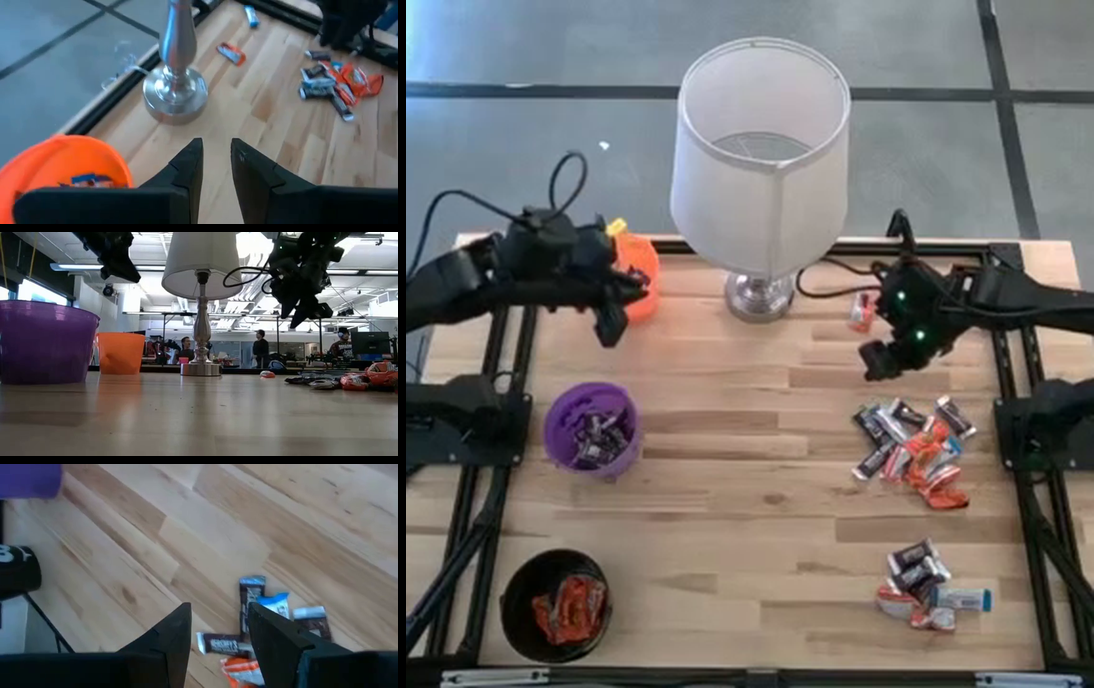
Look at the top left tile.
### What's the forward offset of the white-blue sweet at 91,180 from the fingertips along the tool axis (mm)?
roughly 134 mm

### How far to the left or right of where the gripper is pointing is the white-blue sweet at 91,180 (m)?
left: 0.163 m

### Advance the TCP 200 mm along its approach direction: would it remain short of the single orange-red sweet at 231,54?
yes

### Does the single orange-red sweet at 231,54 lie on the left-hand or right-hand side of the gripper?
right

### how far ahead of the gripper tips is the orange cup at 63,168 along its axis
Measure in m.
roughly 0.125 m

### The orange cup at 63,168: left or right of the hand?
left

